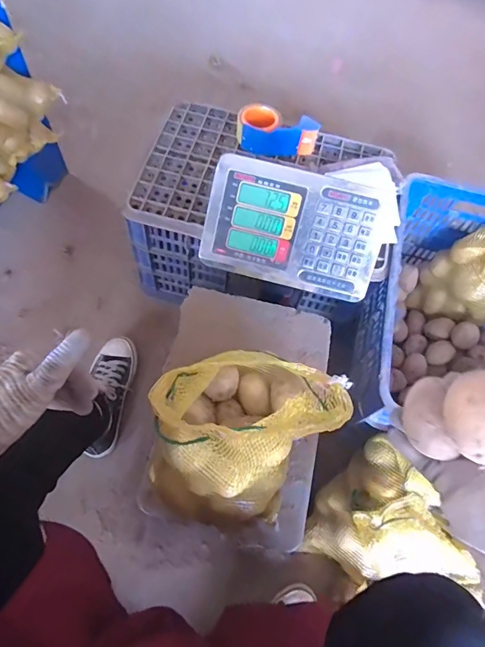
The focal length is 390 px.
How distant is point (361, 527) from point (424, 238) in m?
0.675

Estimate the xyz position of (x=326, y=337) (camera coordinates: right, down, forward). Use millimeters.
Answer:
(141, 23, 664)

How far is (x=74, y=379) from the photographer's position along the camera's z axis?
0.371m

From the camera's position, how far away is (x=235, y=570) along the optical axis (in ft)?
2.382

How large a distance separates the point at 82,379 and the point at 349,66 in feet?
5.317

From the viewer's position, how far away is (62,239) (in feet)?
3.334

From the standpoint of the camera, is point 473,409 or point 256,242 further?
point 256,242

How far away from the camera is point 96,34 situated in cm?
154.5

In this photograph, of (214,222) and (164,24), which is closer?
(214,222)

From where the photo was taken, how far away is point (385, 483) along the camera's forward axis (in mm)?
665

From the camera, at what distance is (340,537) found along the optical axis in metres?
0.697

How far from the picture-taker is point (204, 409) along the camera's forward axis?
1.808 ft

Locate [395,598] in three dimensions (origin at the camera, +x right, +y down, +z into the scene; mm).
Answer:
(165, 297, 426)

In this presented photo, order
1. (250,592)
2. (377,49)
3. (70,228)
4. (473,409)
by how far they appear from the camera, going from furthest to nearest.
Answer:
(377,49)
(70,228)
(250,592)
(473,409)

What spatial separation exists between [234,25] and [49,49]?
72.2cm

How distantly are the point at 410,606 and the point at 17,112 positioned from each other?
3.381 ft

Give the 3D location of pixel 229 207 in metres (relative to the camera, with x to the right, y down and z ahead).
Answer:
(-0.019, -0.169, 0.576)

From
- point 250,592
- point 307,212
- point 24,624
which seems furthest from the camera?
point 250,592

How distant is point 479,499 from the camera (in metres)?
0.296

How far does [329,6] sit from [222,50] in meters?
0.600

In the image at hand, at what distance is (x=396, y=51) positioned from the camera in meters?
1.637

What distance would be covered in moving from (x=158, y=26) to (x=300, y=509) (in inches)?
69.72
